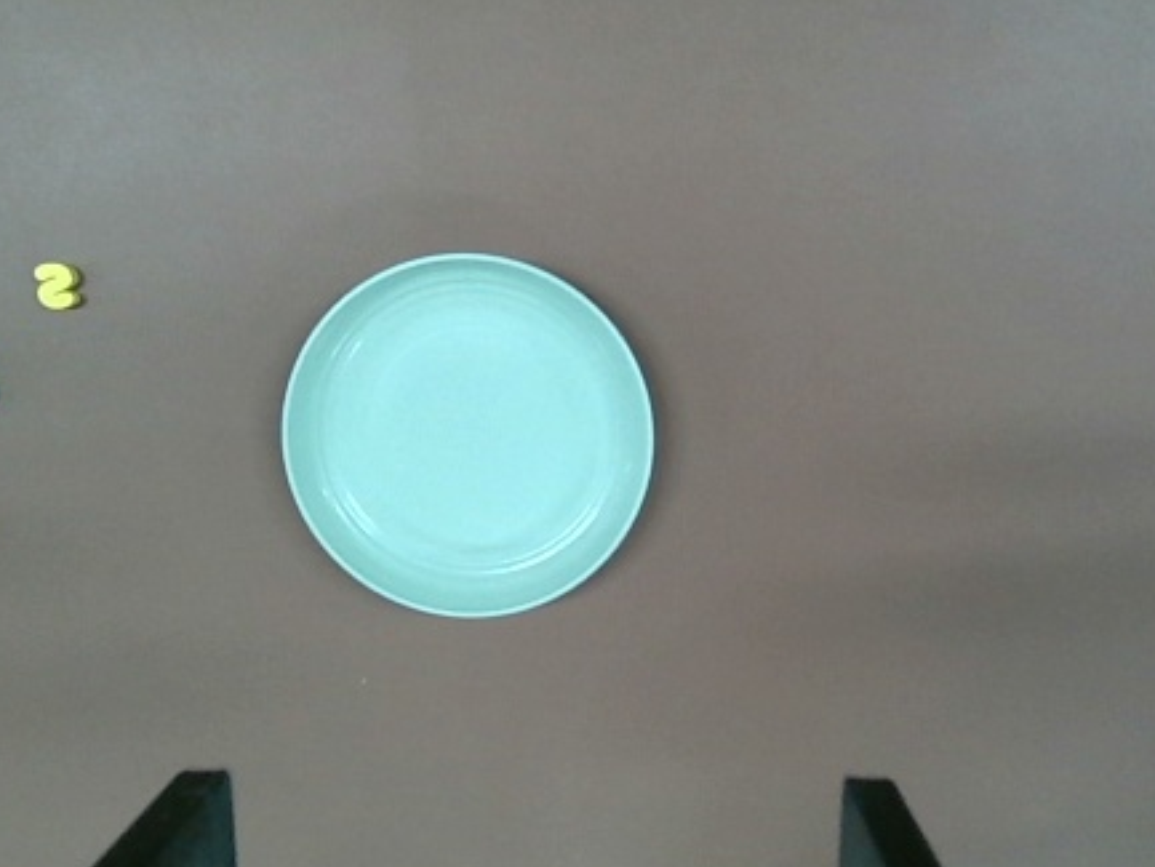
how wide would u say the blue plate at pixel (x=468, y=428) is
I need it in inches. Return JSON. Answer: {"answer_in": 7.8}
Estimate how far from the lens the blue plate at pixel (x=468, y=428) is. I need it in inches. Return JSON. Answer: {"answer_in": 22.4}
